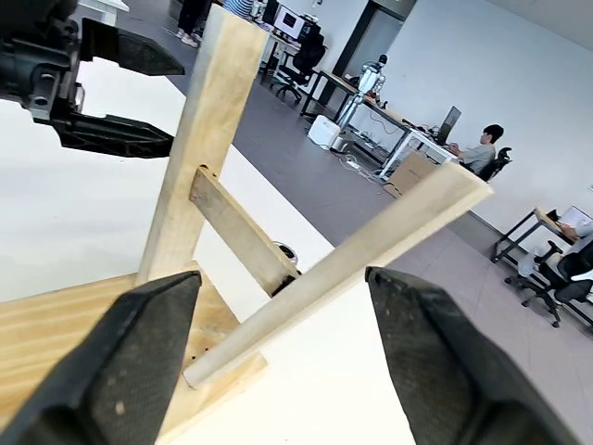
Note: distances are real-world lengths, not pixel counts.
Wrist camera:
* **dist the spot at (189, 299) to the spot at (252, 178):** 0.460 meters
* **the spot at (151, 235) camera depth:** 0.216 meters
* **the spot at (414, 303) depth from viewpoint:** 0.070 meters
